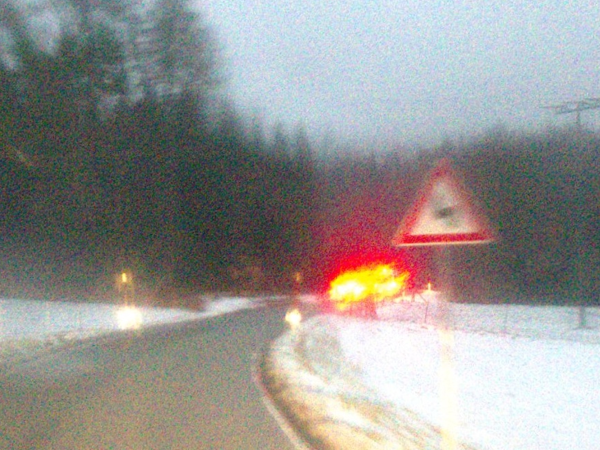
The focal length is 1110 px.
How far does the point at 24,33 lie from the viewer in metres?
26.4

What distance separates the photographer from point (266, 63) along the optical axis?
1012cm

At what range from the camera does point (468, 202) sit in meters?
10.2

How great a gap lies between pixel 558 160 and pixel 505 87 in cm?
76

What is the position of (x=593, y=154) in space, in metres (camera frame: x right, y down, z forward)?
(2.52, -0.57, 10.04)

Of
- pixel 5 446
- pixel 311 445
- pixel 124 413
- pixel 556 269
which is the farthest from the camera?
pixel 124 413

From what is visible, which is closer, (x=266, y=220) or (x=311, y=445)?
(x=266, y=220)

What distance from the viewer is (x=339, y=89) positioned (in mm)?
10208

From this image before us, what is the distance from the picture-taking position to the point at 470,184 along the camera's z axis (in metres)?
10.2

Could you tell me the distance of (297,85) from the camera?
405 inches

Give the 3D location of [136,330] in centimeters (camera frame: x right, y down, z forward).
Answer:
(-680, 416, 4573)

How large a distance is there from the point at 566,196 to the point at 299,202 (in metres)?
2.32

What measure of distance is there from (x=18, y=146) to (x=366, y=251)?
21799 mm

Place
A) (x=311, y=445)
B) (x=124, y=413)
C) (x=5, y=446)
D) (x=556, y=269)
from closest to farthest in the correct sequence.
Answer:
(x=556, y=269) → (x=5, y=446) → (x=311, y=445) → (x=124, y=413)

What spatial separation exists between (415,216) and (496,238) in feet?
2.37

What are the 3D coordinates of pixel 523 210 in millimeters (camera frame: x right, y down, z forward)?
(1945, -112, 10092)

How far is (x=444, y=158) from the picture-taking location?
10.2m

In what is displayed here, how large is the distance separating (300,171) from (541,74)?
2210 mm

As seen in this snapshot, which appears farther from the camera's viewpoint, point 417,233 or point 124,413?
point 124,413

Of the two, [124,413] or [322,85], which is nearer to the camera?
[322,85]

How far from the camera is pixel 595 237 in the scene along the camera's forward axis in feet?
32.6

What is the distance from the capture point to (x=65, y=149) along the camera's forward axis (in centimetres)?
3168

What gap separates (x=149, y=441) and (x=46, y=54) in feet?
56.9
